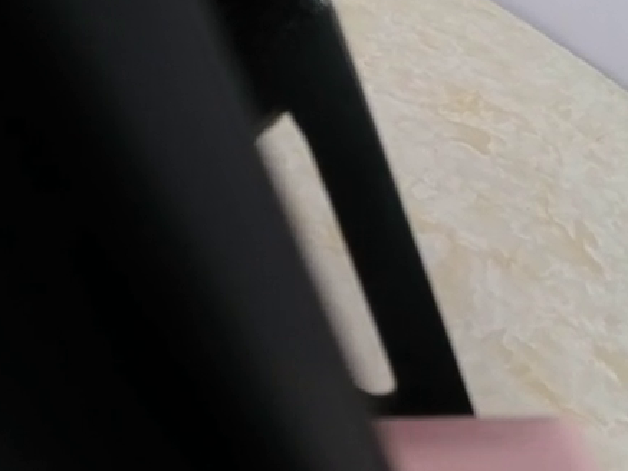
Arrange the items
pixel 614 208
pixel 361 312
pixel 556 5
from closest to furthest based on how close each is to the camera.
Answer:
pixel 361 312 < pixel 614 208 < pixel 556 5

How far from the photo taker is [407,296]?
104 mm

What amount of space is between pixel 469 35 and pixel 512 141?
15.0 centimetres

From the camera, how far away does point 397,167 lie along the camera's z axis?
0.490 m

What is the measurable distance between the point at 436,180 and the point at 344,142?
0.391 m

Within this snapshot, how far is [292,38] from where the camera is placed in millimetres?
104

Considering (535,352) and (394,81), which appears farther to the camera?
(394,81)

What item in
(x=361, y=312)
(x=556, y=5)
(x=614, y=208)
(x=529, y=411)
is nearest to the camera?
(x=529, y=411)

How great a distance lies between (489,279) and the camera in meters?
0.431

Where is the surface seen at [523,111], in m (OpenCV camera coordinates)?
(0.165, -0.099, 0.563)

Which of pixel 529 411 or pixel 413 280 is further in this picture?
pixel 529 411

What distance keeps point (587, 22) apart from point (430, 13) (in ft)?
0.471

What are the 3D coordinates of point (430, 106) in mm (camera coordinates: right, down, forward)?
(87, -97, 546)

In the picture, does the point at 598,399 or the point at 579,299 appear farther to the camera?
the point at 579,299

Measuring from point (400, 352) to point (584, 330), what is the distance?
34.3cm

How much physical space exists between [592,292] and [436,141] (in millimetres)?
157

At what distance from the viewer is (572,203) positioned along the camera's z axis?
0.494 metres

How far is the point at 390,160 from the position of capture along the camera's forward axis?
0.494 metres

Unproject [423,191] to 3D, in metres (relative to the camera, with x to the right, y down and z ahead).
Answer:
(0.071, -0.029, 0.477)

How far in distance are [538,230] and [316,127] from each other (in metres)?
0.392

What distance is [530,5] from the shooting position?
670 mm

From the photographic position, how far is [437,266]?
432 mm

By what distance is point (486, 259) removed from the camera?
17.38 inches
